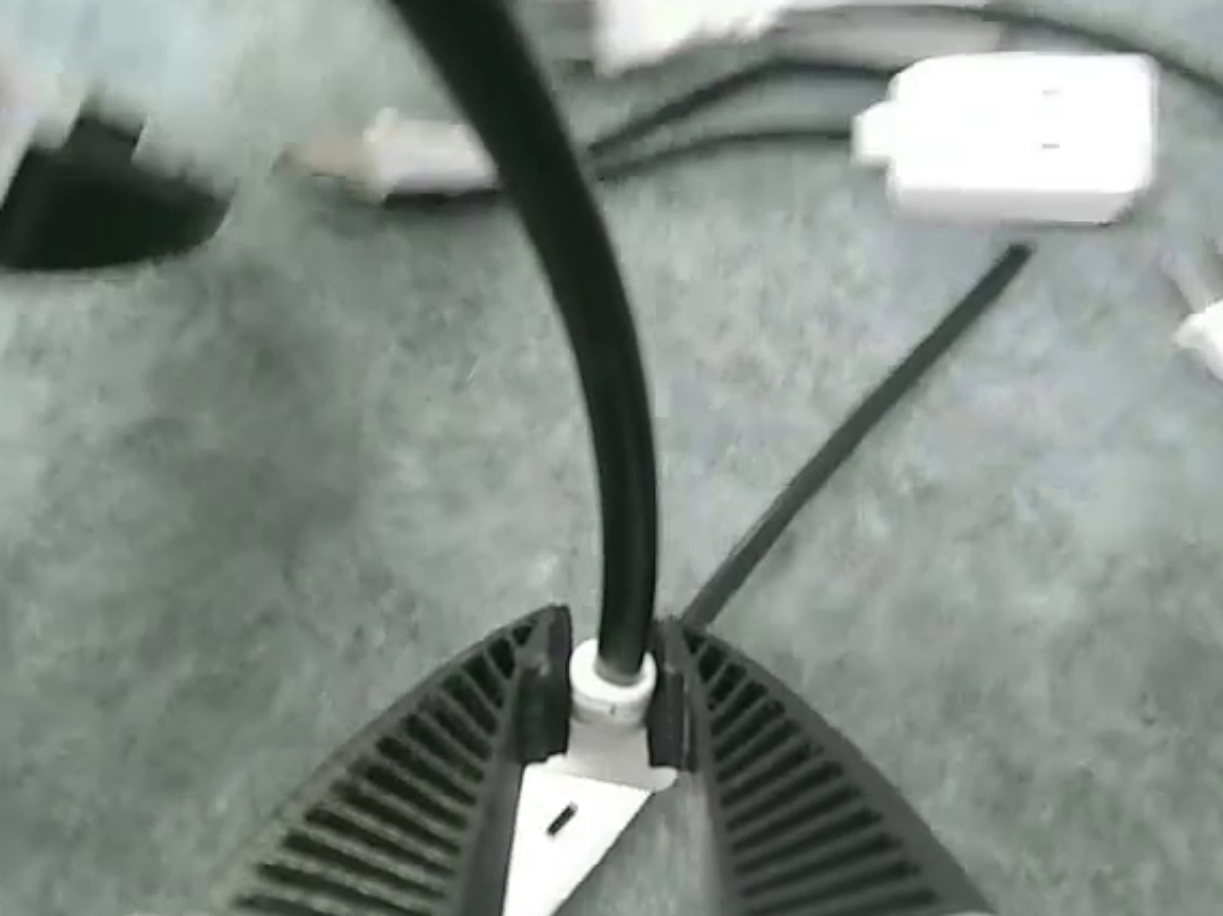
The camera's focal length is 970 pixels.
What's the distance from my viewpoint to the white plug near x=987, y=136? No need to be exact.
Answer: Estimated at 209 mm.
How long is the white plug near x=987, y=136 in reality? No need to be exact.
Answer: That's around 63 mm.
